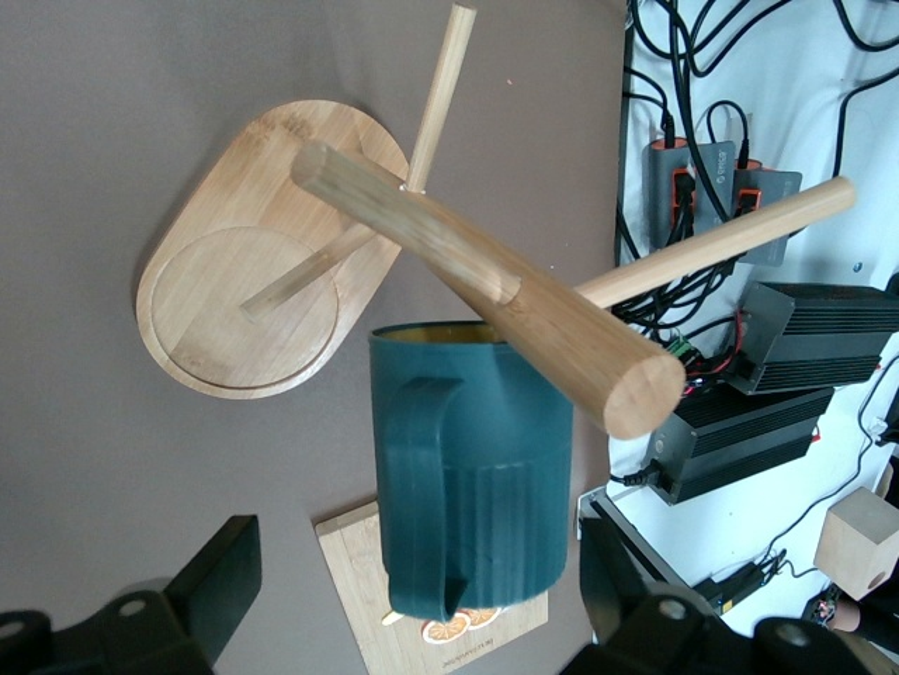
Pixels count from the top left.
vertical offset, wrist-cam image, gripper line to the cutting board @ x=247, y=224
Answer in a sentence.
Seen from the wrist camera, the cutting board @ x=247, y=224 sits off the gripper axis vertically, at 12.1 cm up.

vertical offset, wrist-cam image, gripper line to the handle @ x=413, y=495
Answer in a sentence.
Seen from the wrist camera, the handle @ x=413, y=495 sits off the gripper axis vertically, at 1.5 cm up.

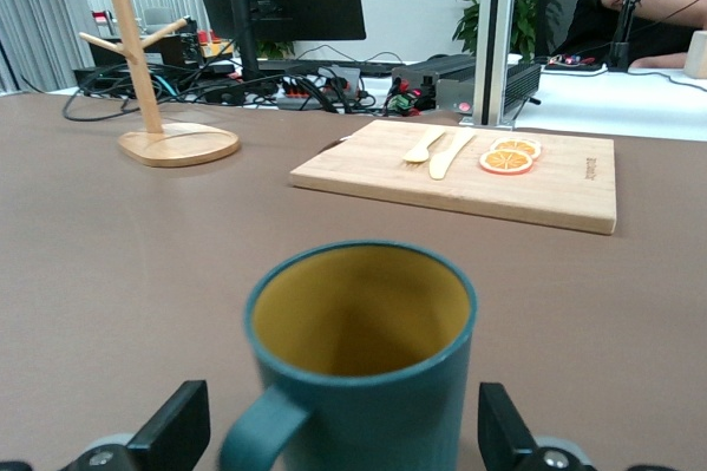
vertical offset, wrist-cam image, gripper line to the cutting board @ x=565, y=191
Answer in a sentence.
Seen from the wrist camera, the cutting board sits off the gripper axis vertically, at 8.0 cm up.

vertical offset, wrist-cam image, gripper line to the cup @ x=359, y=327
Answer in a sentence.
Seen from the wrist camera, the cup sits off the gripper axis vertically, at 1.5 cm up.

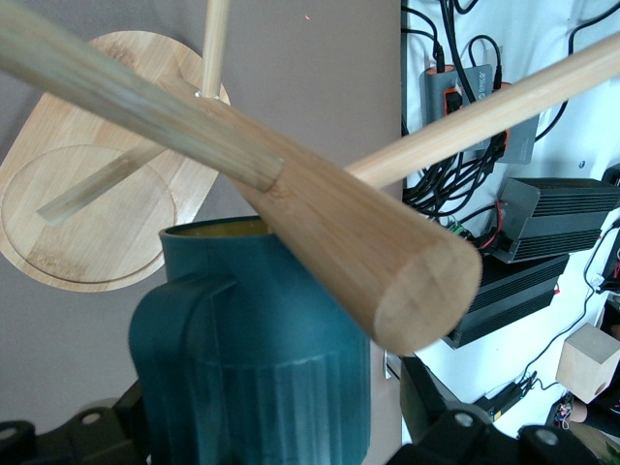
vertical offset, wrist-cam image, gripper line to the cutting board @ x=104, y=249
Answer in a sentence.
Seen from the wrist camera, the cutting board sits off the gripper axis vertically, at 3.8 cm up.

